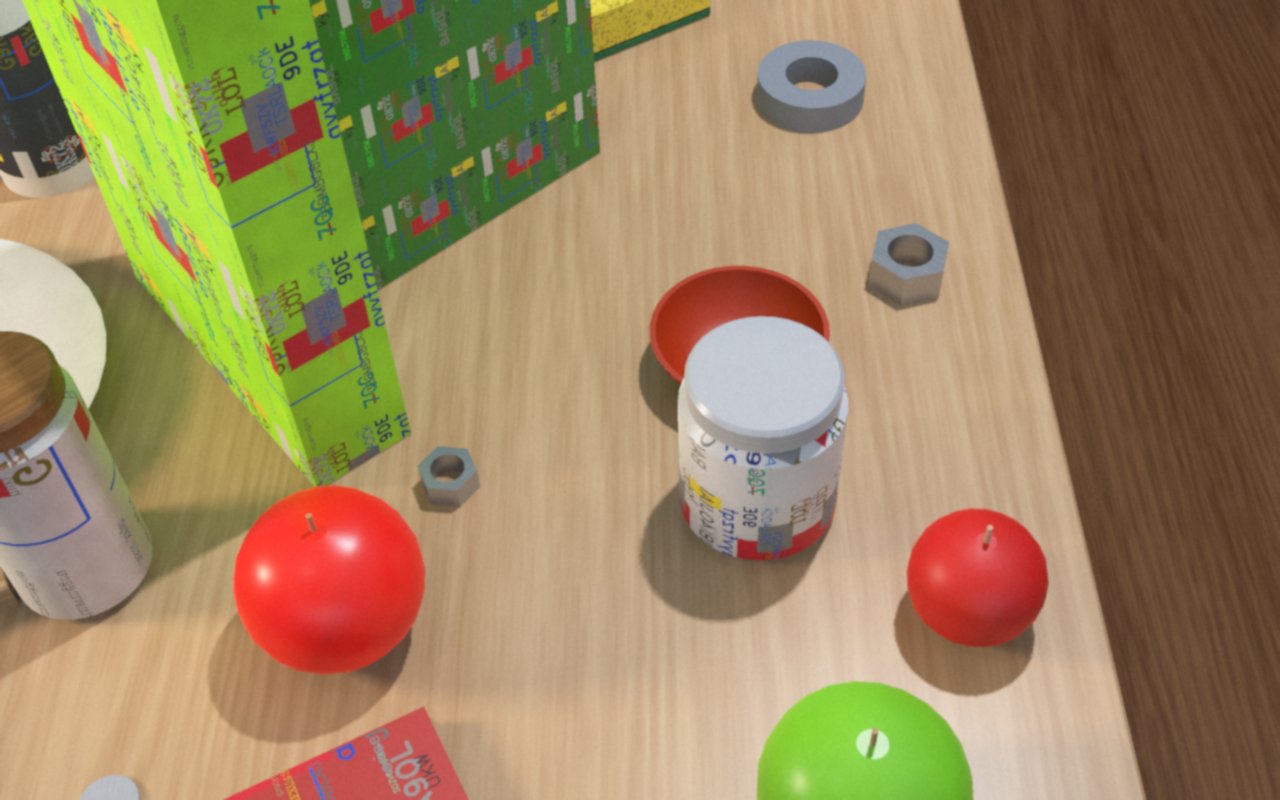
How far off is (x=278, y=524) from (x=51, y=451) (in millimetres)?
95

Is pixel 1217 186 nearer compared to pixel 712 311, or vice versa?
pixel 712 311

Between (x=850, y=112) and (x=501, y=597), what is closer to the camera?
(x=501, y=597)

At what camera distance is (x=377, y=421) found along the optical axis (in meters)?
0.73

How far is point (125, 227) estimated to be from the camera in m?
0.78

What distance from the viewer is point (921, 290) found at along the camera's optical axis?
0.79 meters

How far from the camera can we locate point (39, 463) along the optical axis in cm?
60.3

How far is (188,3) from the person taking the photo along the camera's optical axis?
52.0 centimetres

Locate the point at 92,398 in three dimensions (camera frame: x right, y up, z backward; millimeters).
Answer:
(-275, 1, -745)

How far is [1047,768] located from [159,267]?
49.1cm

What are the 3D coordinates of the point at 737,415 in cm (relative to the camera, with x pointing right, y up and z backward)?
(4.1, -0.7, -63.0)

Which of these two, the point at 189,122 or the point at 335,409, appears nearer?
the point at 189,122

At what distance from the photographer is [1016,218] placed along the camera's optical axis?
2.10m

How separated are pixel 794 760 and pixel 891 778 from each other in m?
0.04

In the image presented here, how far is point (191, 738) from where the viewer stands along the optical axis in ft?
2.12

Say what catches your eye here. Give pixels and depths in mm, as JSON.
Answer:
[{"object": "jar", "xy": [761, 437], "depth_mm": 625}, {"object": "nut", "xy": [444, 464], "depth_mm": 731}]

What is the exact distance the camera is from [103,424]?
0.76 m

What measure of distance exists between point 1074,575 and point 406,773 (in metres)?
0.32
